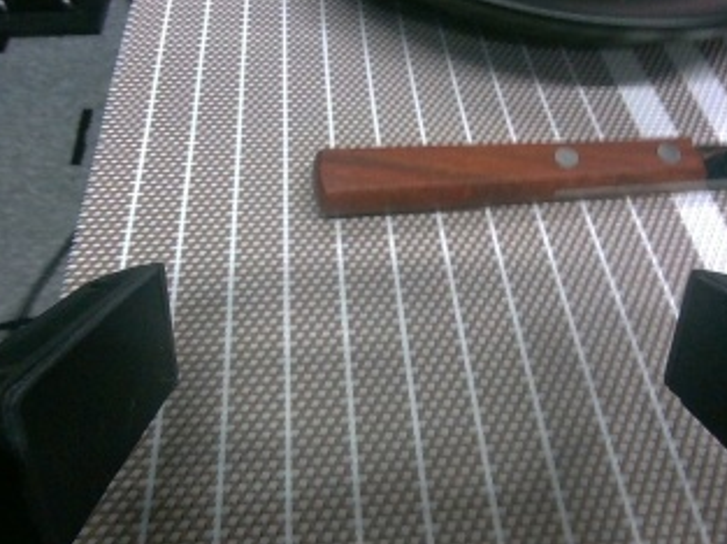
> How long is the wooden handle please? Answer in a sentence.
My estimate is 10.1 cm.
> Can I get the width of the wooden handle? Answer in a sentence.
I'd estimate 1.5 cm.
> How much distance separates the camera from the wooden handle? Tell me briefly.
Somewhere near 12.3 cm.
